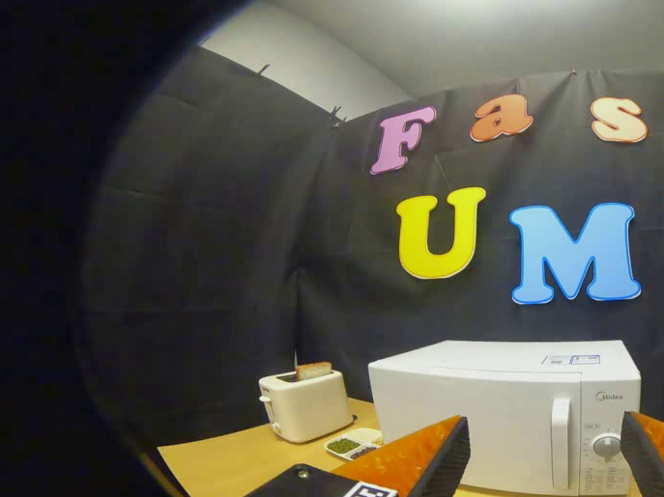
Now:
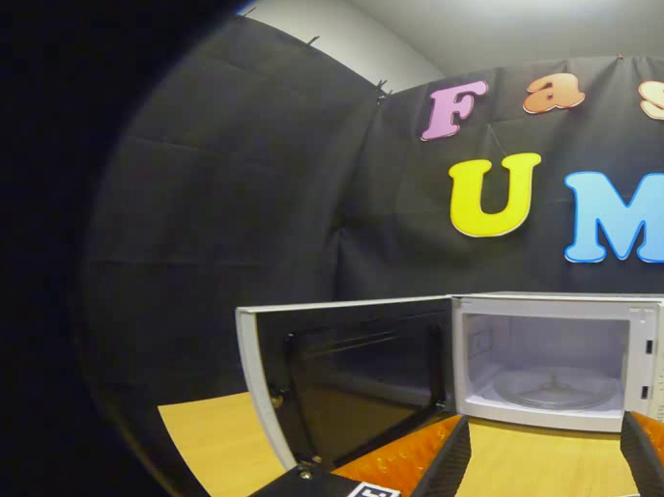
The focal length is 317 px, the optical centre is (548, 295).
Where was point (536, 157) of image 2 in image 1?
[482, 192]
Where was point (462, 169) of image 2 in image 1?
[409, 206]
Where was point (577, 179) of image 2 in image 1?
[523, 215]
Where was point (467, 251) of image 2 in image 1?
[417, 292]
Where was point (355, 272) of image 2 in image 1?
[314, 314]
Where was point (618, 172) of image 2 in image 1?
[566, 204]
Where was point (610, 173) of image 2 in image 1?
[557, 206]
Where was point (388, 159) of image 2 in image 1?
[340, 195]
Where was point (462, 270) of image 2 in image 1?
[414, 312]
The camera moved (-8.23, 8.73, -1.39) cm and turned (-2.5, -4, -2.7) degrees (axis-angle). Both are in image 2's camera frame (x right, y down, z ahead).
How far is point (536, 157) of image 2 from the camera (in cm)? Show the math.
Match in image 1: (482, 192)
Lens distortion: too large to triangulate
Depth ≈ 90.8 cm
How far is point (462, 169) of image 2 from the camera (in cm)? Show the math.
Match in image 1: (409, 206)
Lens distortion: too large to triangulate
Depth ≈ 95.2 cm
